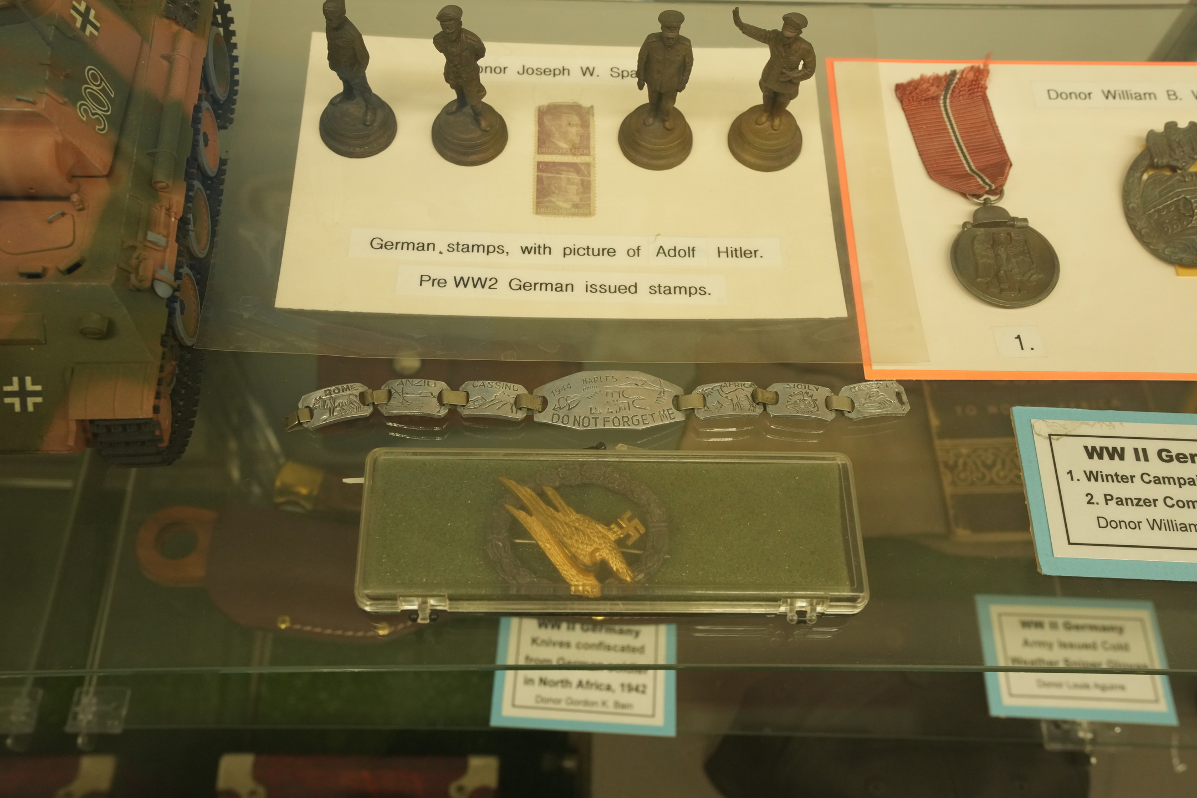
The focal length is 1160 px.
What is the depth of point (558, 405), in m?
0.359
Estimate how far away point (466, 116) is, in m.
0.368
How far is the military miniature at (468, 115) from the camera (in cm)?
38.2
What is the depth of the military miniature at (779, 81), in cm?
38.7
